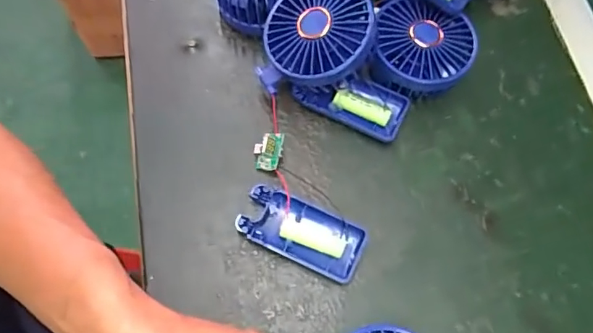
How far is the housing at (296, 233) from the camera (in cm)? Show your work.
Edges: (237, 216), (354, 271)
Real span ≈ 9.8 cm
Apparent span = √((354 - 237)² + (271 - 216)²) = 129 px
Focal length ≈ 480 px
Depth = focal length × real span / apparent span = 480 × 9.8 / 129 = 36.5 cm
